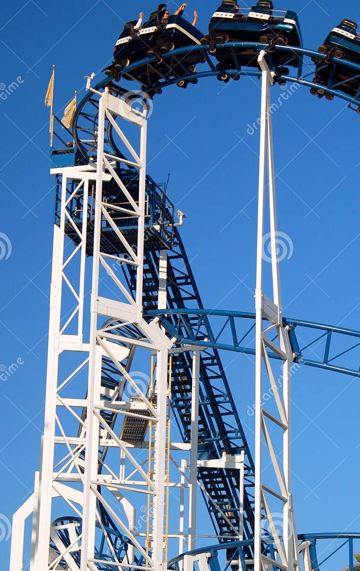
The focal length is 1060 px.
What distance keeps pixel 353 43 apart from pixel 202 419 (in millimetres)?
13876

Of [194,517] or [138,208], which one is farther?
[194,517]

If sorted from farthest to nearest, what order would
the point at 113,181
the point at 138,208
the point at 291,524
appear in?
the point at 113,181 > the point at 138,208 > the point at 291,524

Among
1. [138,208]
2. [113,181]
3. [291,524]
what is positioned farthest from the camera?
[113,181]

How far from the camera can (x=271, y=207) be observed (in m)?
21.2

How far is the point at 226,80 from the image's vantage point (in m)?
23.7

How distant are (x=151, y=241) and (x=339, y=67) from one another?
356 inches

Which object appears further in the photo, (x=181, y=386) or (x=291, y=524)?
(x=181, y=386)

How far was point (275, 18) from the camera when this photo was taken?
22.5 meters

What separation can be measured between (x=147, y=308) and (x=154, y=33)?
10096mm

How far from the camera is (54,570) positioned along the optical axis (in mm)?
25695

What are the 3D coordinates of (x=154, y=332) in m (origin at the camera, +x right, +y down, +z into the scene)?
(-0.55, 1.02, 23.03)

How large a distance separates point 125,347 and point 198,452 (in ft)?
20.2

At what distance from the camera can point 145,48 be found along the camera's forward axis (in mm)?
24141

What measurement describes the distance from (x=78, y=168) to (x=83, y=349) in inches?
189

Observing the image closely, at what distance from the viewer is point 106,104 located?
23.8 metres

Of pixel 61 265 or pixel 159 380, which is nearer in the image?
pixel 159 380

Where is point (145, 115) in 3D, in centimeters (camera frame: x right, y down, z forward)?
(-80, -396, 2473)

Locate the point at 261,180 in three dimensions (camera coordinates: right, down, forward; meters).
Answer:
(1.55, -1.98, 20.05)

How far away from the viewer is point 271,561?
62.0 ft

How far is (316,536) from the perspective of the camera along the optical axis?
29.9 meters

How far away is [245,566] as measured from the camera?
29060mm

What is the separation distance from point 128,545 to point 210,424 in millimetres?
5164
